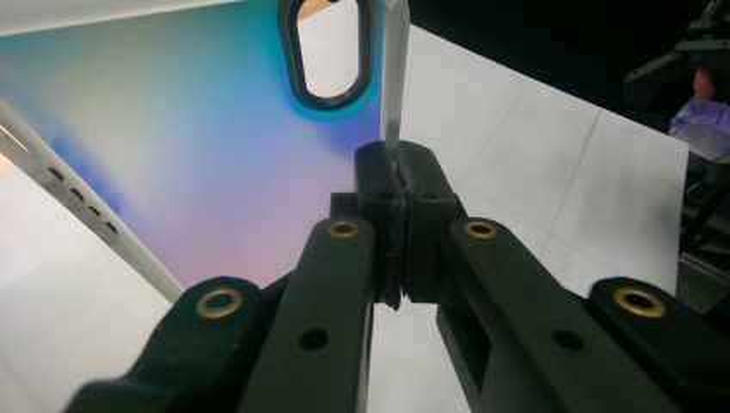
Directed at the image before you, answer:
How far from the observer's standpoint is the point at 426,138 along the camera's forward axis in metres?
0.39

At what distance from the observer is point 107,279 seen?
0.829 feet

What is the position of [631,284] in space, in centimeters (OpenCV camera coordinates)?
(4.7, 1.4, 6.5)

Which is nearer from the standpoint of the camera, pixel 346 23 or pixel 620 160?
pixel 620 160

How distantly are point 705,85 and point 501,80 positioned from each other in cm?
22.8

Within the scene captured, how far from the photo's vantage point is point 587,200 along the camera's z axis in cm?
37.0

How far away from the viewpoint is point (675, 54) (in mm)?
287

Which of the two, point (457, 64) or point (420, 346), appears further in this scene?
point (457, 64)

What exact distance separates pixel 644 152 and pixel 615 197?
0.353 feet

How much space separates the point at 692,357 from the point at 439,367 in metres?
0.21

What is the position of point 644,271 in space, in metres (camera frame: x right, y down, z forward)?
(0.246, 0.057, 0.327)

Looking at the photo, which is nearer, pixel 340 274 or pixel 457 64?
pixel 340 274

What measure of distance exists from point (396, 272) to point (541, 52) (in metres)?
0.91

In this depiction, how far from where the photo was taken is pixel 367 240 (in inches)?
3.04

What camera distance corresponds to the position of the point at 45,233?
0.27m

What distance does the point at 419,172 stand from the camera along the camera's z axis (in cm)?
10.1

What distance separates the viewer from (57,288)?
0.24 m

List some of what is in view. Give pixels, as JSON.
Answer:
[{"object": "case", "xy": [197, 145]}]
